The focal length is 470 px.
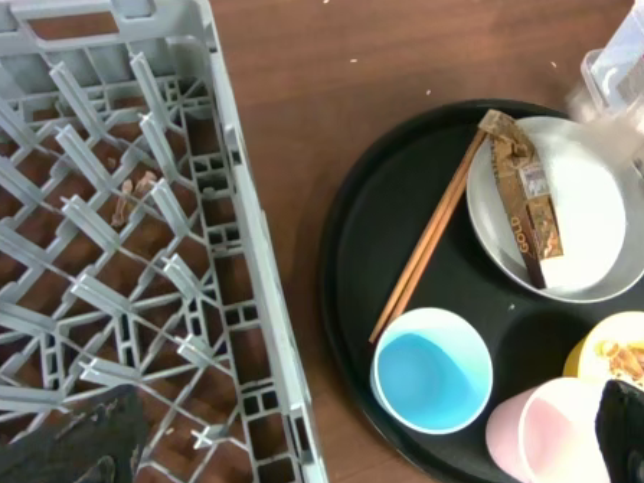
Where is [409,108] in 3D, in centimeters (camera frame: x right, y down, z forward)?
(8.9, -13.3, 46.5)

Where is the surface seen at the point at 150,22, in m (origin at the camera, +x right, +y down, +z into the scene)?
(-0.134, -0.174, 0.386)

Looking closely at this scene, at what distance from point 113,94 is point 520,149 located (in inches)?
14.38

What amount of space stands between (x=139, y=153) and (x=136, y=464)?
354 millimetres

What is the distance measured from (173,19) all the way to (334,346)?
0.289 m

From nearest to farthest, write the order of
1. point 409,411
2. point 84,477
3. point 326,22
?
point 84,477 → point 409,411 → point 326,22

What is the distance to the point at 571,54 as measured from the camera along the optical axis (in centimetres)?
50.5

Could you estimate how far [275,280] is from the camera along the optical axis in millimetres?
299

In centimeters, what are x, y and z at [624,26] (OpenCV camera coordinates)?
(29.4, -20.9, 42.2)

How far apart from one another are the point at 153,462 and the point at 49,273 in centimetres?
16.4

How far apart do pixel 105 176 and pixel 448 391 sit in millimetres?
310

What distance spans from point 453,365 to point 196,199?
0.796ft

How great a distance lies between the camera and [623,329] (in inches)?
14.05

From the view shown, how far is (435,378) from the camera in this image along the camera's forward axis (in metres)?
0.339

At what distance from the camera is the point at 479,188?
1.370 ft

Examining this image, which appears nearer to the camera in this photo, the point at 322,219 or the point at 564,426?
the point at 564,426

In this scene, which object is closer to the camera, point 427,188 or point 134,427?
point 134,427

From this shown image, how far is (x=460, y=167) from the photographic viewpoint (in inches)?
17.02

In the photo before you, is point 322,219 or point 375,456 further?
point 322,219

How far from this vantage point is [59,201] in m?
0.398

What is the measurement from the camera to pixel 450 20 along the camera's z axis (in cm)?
51.1

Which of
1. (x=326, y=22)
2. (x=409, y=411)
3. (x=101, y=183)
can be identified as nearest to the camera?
(x=409, y=411)

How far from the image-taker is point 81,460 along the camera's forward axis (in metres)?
0.081
